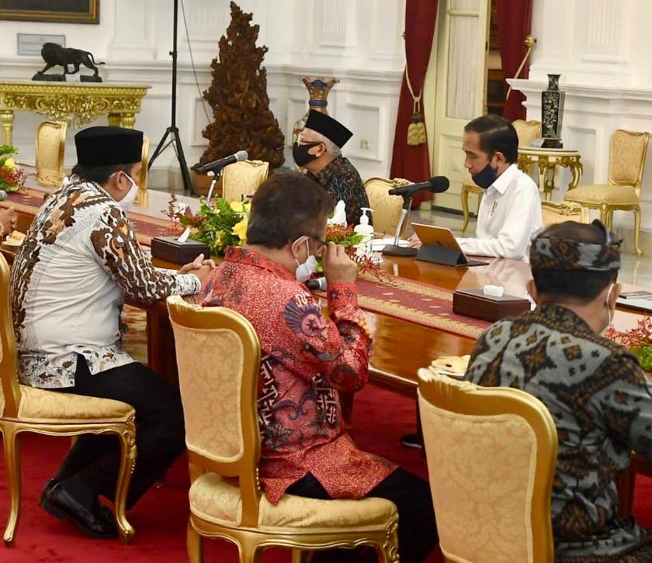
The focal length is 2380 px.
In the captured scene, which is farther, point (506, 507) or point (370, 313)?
point (370, 313)

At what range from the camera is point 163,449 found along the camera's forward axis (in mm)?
7168

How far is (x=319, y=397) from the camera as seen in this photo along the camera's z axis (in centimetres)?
555

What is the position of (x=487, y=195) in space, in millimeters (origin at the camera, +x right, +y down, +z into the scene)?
(663, -351, 9764)

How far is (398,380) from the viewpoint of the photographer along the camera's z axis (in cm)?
564

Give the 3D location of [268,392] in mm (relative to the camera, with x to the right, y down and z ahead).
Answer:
(-131, 253, 5456)

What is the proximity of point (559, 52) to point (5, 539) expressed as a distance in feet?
40.5

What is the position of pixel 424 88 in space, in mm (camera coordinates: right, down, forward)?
(912, -1798, 22132)

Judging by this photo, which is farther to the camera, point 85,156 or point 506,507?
point 85,156

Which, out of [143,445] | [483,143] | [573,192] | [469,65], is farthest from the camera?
[469,65]

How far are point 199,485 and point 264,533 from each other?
1.10 feet

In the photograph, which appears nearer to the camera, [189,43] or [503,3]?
[503,3]

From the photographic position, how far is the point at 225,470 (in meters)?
5.51

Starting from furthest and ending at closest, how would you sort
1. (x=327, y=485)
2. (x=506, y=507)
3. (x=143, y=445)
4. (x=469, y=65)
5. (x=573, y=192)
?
(x=469, y=65)
(x=573, y=192)
(x=143, y=445)
(x=327, y=485)
(x=506, y=507)

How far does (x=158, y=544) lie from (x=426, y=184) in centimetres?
179

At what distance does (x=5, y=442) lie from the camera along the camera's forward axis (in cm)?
694

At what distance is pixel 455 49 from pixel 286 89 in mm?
3553

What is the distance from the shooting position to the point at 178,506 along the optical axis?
7680 mm

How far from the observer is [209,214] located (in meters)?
8.52

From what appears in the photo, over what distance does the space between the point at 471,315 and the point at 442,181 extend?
119cm

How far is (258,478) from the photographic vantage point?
5456mm

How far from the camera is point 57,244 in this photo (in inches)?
276

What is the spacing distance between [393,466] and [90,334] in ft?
5.44
